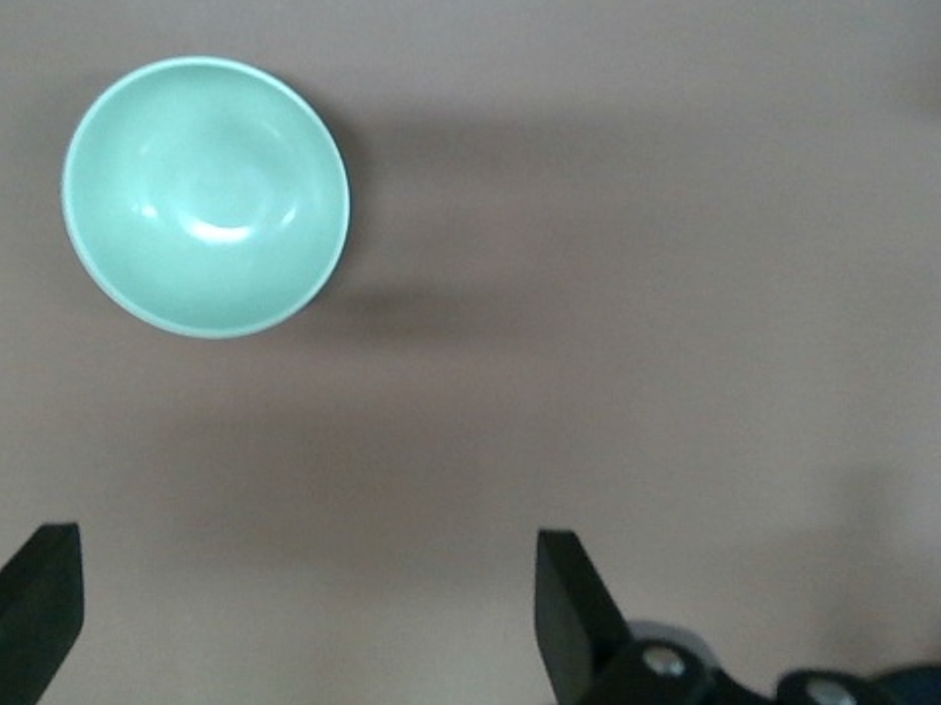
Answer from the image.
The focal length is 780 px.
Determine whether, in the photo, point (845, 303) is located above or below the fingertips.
above

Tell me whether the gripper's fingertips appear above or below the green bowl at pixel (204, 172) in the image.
below

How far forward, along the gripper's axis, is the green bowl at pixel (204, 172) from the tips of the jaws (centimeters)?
25.3 centimetres

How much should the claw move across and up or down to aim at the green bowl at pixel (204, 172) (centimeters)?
7.2 centimetres left, then 7.9 centimetres up

